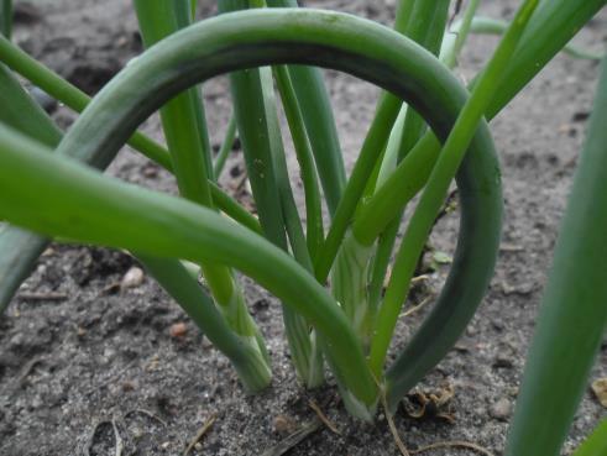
1. The small twig on soil at x=453, y=446 — depth? Use cm. Number only.
37.5
2. how far away is the spot at x=33, y=130 from the camera in this shot
Use cm. Number only.
31.3
3. What's nearer the camera in this picture, the spot at x=83, y=352 or the spot at x=323, y=127?
spot at x=323, y=127
4. how far away is the spot at x=323, y=127 from the small twig on soil at x=453, y=446
Use cm. Number only.
12.7
5. How far into the scene is the spot at x=443, y=319, counting from the camera? Use cm. Number only.
34.4
